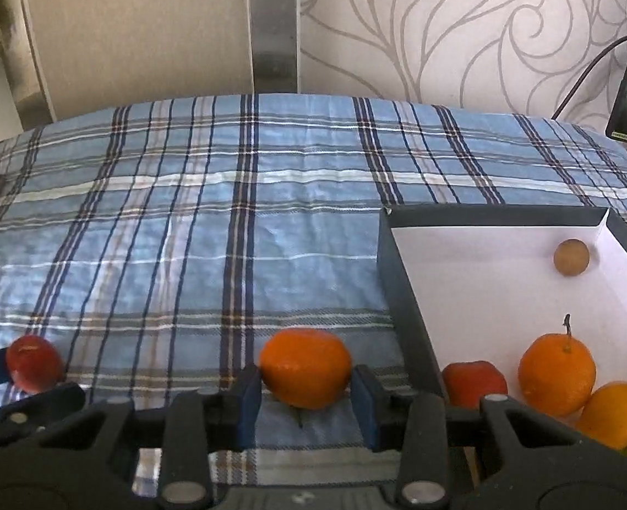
the surface at (600, 218) camera depth (m) ... 0.234
Distance (the red apple at (472, 379), the mandarin at (305, 368)) (m) ... 0.066
the red apple at (472, 379) camera range (m) ... 0.147
the mandarin at (305, 368) range from camera (m) ... 0.140
the surface at (513, 357) camera depth (m) ... 0.190
the surface at (372, 323) camera distance (m) ... 0.211
